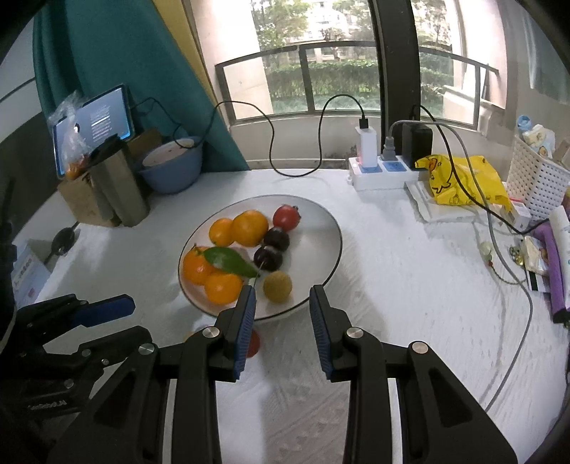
Prompt: If the red fruit at pixel column 285, row 218 tows the white power strip behind it, which way is the pair heading in the image, left or right?
Response: left

Prompt: Which way should the camera pan to push the white power strip out of the frame as quickly as possible: left or right?
Response: left

Prompt: If the image were cropped to keep only x < width / 2, would the part of the yellow bag at pixel column 446, row 190 be cut out?
Response: yes

Prompt: To slide the yellow bag at pixel column 446, row 190 to the horizontal centre of the photo, which way should it move, right or left?
Response: left

